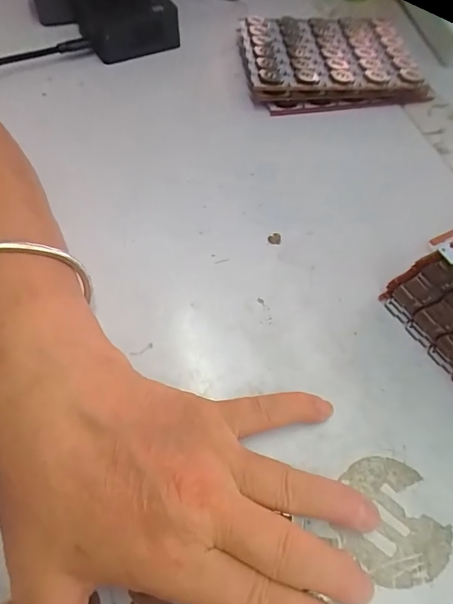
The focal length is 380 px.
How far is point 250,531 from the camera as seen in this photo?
14.7cm

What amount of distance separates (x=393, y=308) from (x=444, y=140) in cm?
17.3

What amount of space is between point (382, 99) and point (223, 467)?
32.4 cm

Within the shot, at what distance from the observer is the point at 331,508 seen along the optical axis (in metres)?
0.167

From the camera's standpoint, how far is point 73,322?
16.6 centimetres

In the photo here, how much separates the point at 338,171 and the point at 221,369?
180 millimetres

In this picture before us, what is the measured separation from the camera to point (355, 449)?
19.3 centimetres

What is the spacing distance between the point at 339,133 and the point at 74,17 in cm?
25.5

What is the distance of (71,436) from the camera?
140 millimetres

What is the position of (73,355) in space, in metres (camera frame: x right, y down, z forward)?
(-0.062, 0.022, 0.156)

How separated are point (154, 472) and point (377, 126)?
12.20 inches

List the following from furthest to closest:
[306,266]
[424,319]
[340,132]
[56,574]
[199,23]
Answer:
[199,23] > [340,132] > [306,266] > [424,319] > [56,574]

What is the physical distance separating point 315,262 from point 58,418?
172 millimetres

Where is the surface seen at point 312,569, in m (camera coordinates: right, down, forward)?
(0.033, 0.104, 0.148)

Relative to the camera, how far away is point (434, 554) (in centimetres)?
17.3

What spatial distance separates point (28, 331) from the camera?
15.1cm

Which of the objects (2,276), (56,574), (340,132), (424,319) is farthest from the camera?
(340,132)

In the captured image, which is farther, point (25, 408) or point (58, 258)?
point (58, 258)

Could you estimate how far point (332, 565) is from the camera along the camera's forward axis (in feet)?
0.498

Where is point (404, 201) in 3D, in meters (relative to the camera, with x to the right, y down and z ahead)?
(0.133, -0.075, 0.285)

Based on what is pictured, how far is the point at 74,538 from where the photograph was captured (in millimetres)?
131

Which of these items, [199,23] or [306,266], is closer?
[306,266]

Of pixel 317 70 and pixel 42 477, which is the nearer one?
pixel 42 477
